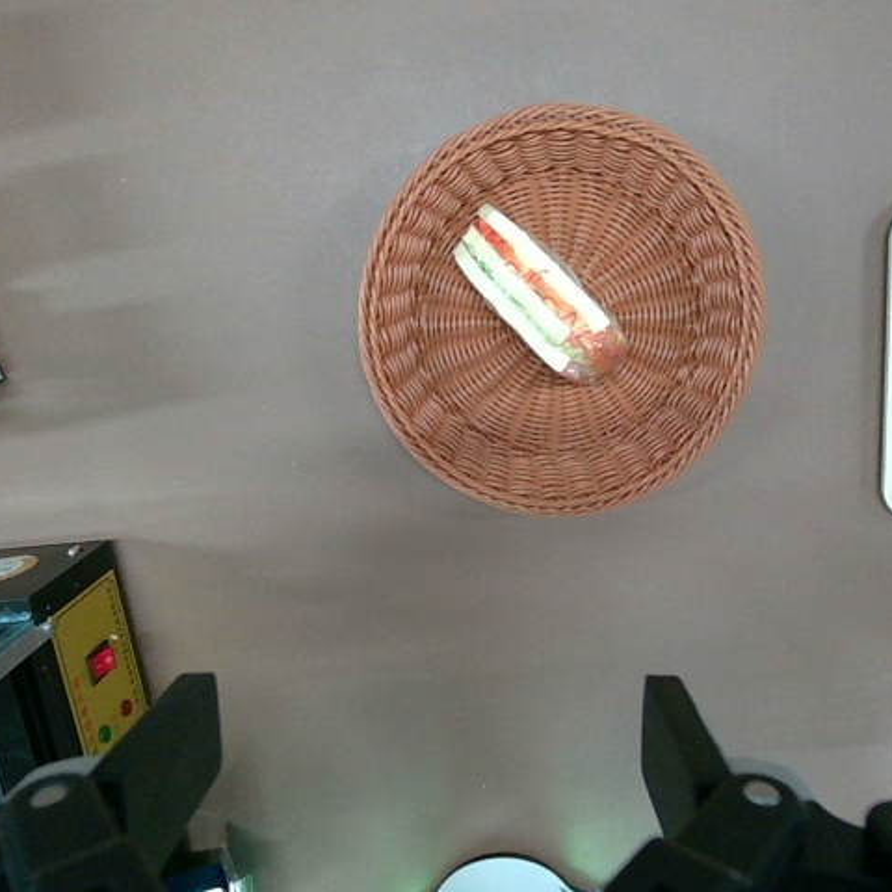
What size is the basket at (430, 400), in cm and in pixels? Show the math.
Real size ≈ 29.2 cm
Edges: (561, 104), (561, 513)
Apparent size = 513 - 104 = 409 px
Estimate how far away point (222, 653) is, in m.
0.65
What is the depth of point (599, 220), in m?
0.54
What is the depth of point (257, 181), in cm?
55.2
